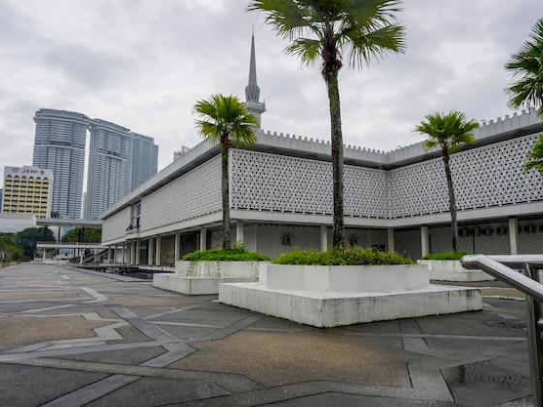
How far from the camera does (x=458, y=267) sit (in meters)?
22.0

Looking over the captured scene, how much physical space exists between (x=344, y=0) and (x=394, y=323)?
25.9 feet

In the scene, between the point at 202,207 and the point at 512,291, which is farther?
the point at 202,207

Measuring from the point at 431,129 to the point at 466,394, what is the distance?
22.2 meters

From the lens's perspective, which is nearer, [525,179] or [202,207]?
[525,179]

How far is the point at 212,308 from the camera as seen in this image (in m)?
9.64

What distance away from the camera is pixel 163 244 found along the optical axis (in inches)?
2385

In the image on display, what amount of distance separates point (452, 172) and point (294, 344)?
33.0 metres

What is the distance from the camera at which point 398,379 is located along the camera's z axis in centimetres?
411

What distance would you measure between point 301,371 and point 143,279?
19798 millimetres

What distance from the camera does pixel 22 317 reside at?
312 inches

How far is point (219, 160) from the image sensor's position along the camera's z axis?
32885mm

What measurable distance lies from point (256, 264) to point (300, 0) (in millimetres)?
9086

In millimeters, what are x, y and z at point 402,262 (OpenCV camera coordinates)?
(2987, 1332, 9149)

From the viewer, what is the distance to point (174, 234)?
50091mm

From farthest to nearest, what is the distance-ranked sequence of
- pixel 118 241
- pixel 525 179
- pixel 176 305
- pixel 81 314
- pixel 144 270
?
pixel 118 241 > pixel 144 270 > pixel 525 179 > pixel 176 305 > pixel 81 314

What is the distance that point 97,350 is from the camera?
5.15m

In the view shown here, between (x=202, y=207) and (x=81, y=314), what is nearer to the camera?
(x=81, y=314)

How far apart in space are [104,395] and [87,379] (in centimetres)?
58

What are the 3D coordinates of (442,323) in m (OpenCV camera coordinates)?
(3.20, 2.25, 7.52)

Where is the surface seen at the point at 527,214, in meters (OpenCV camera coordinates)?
(18.58, 0.78, 29.13)

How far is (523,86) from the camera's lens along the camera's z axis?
1367 centimetres

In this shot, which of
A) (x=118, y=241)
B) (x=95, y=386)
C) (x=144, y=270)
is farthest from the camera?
(x=118, y=241)
